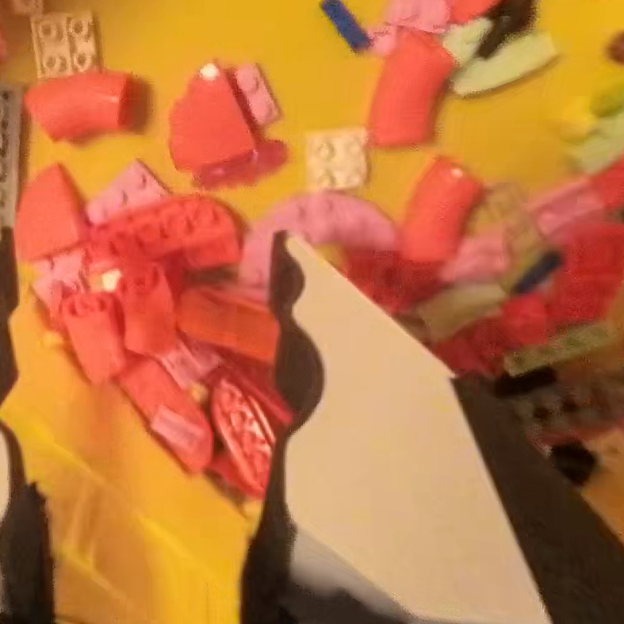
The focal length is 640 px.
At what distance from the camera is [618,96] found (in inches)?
7.52

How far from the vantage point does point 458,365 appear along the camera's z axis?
0.734 feet

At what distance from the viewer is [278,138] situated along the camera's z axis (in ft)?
0.60

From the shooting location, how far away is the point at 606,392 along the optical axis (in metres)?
0.23

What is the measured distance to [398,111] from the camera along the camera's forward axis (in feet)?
0.57

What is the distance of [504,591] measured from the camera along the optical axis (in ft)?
0.24

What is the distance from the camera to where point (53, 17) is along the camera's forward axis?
0.16 m

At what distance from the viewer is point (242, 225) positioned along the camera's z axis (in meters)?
0.19

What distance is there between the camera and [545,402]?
227mm
